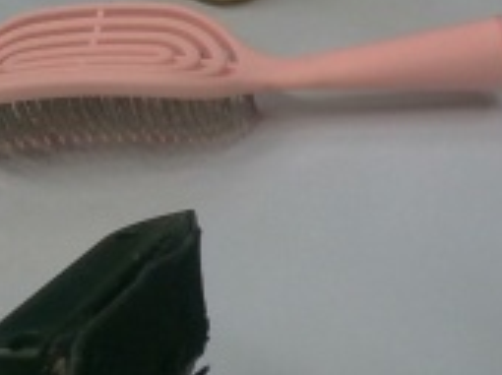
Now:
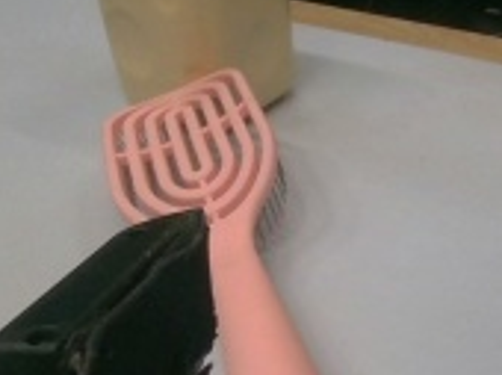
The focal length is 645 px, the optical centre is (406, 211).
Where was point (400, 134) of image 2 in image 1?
[423, 11]
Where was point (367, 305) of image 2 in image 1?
[384, 176]
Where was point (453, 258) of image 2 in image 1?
[476, 134]
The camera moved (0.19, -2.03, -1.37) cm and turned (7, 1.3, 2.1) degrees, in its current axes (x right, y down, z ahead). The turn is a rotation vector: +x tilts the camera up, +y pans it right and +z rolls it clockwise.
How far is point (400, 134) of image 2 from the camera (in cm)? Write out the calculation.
Match in image 1: (423, 11)
Lens distortion: small
Without the rotation = (423, 11) rotated by (-7, -1.3, -2.1) degrees = (402, 94)
Shift in y = 94 − 134 = -40 px
Pixels from centre = 94 − 211 = -117 px
Depth = (focal length × move down − pixels from centre × move ahead) / shift = (645 × (-2.03) − (-117) × (-1.37)) / (-40) = (-1309.35 − 160.29) / (-40) = -1469.64 / (-40) = 36.7 cm
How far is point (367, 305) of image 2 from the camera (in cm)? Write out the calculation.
Match in image 1: (384, 176)
Lens distortion: small
Without the rotation = (384, 176) rotated by (-7, -1.3, -2.1) degrees = (369, 256)
Shift in y = 256 − 305 = -49 px
Pixels from centre = 256 − 211 = 45 px
Depth = (focal length × move down − pixels from centre × move ahead) / shift = (645 × (-2.03) − 45 × (-1.37)) / (-49) = (-1309.35 − (-61.65)) / (-49) = -1247.7 / (-49) = 25.5 cm
